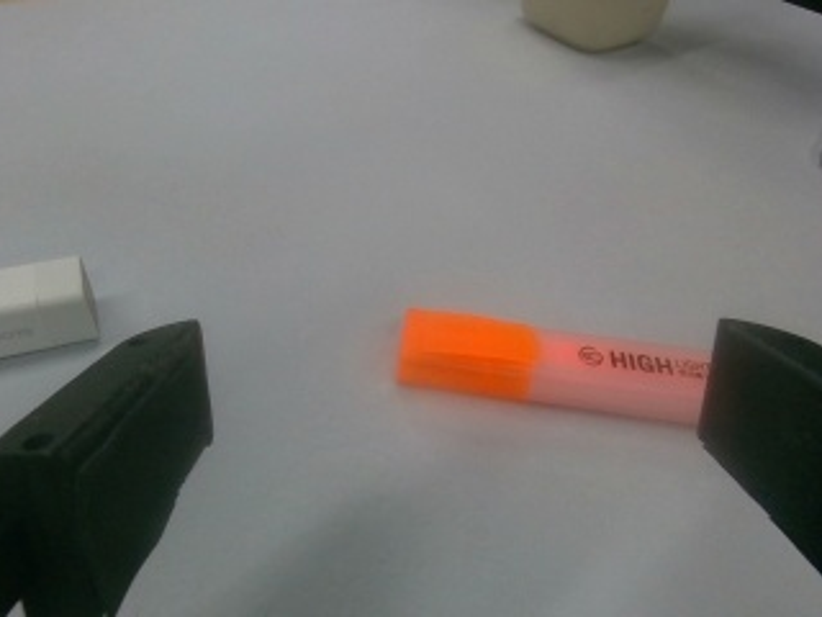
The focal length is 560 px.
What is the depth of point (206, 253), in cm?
20.2
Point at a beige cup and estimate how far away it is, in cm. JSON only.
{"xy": [592, 29], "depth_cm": 36.0}
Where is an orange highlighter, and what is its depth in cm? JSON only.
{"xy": [473, 353], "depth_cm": 16.5}
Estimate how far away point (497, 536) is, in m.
0.143
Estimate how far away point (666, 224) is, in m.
0.246
